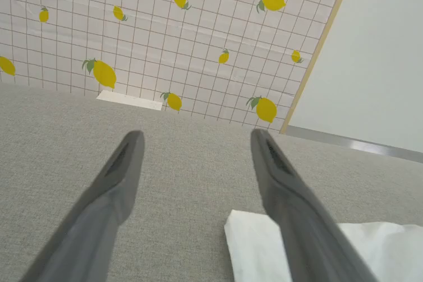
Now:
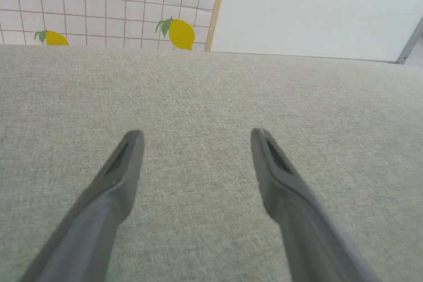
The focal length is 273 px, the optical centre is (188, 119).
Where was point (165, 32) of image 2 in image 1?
[253, 106]
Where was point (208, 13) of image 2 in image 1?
[291, 97]
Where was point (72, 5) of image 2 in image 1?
[191, 79]
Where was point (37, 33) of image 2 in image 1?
[163, 94]
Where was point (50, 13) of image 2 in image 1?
[175, 82]
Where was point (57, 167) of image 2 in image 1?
[226, 183]
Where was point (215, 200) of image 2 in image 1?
hidden
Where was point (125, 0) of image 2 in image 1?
[229, 80]
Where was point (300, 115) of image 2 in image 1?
[341, 188]
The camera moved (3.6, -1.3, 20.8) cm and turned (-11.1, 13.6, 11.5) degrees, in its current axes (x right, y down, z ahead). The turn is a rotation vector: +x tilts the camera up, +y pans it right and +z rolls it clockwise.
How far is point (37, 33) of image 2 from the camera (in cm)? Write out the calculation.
Same point in image 1: (163, 94)
Lens distortion: small
Corrected for the turn = (163, 94) rotated by (11.1, -13.6, -11.5) degrees = (82, 49)
Shift in x = 82 - 37 = 45 px
Pixels from centre = 82 - 188 = -106 px
Depth = (focal length * move right - pixels from centre * move ahead) / shift = (273 * 3.6 - (-106) * 20.8) / 45 = (982.8 - (-2204.8)) / 45 = 3187.6 / 45 = 70.8 cm
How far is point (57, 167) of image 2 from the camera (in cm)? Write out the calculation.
Same point in image 1: (226, 183)
Lens distortion: small
Corrected for the turn = (226, 183) rotated by (11.1, -13.6, -11.5) degrees = (167, 127)
Shift in x = 167 - 57 = 110 px
Pixels from centre = 167 - 188 = -21 px
Depth = (focal length * move right - pixels from centre * move ahead) / shift = (273 * 3.6 - (-21) * 20.8) / 110 = (982.8 - (-436.8)) / 110 = 1419.6 / 110 = 12.9 cm
